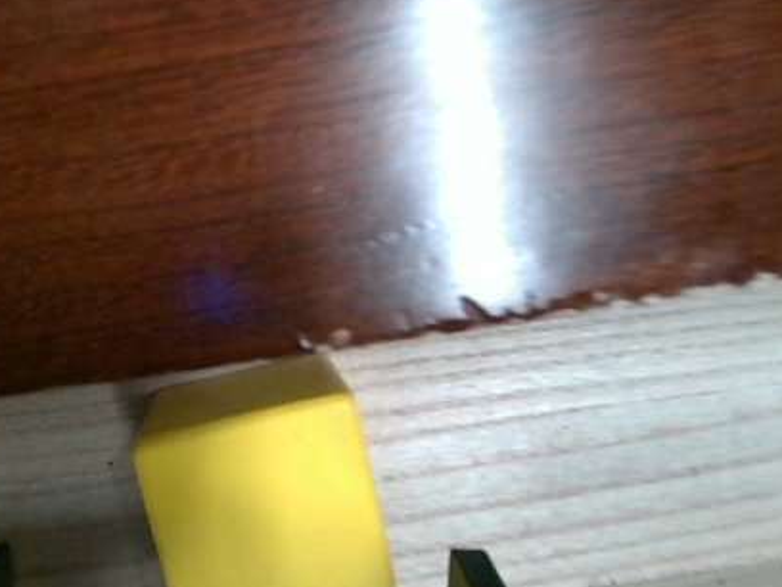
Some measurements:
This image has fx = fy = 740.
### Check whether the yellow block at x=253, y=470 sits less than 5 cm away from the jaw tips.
Yes.

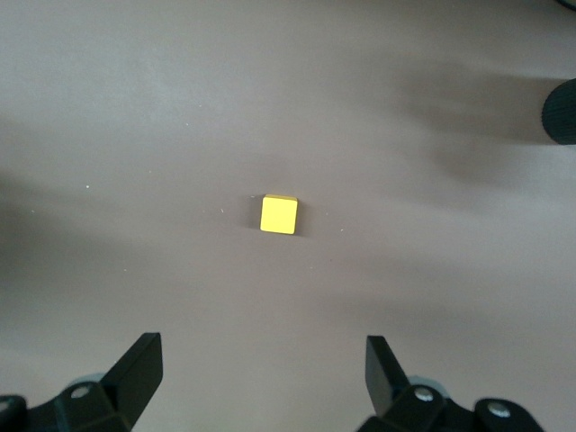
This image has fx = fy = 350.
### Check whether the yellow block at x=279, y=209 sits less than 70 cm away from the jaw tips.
Yes.

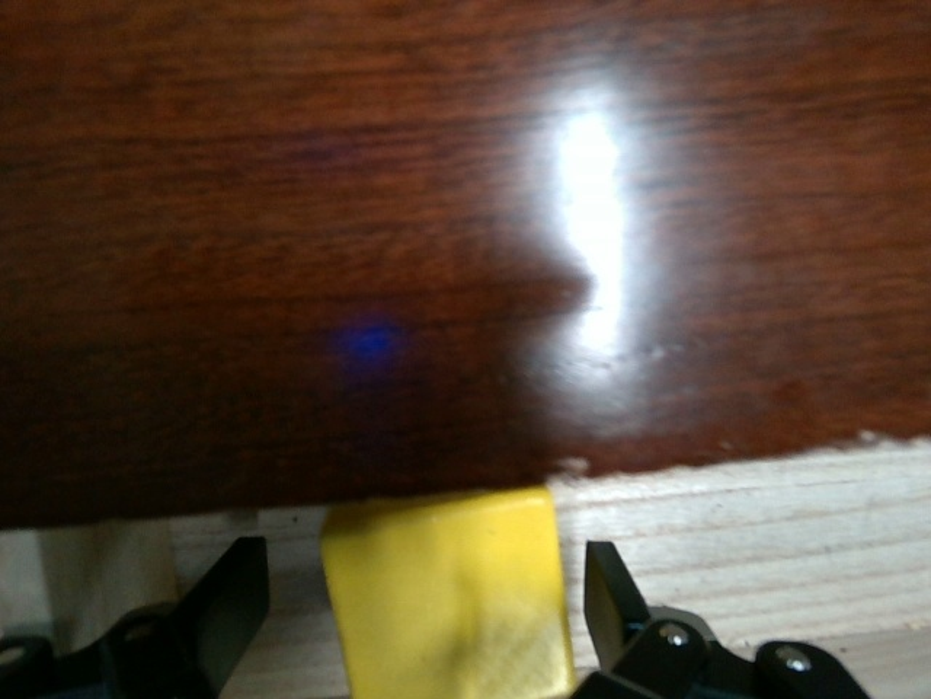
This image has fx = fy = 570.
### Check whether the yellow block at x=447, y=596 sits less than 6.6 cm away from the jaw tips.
Yes.

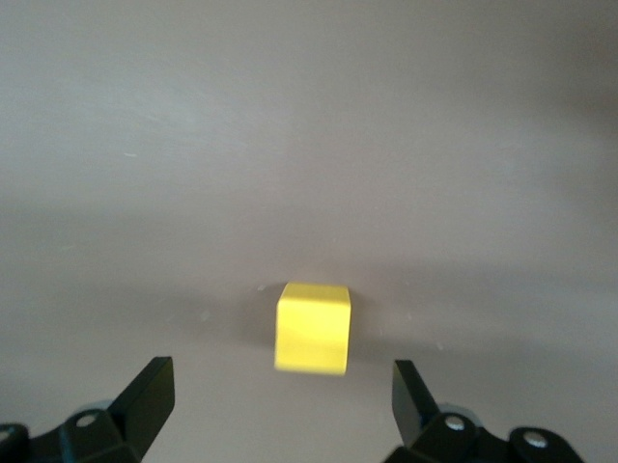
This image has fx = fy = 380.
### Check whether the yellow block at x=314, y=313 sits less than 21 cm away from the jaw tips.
Yes.

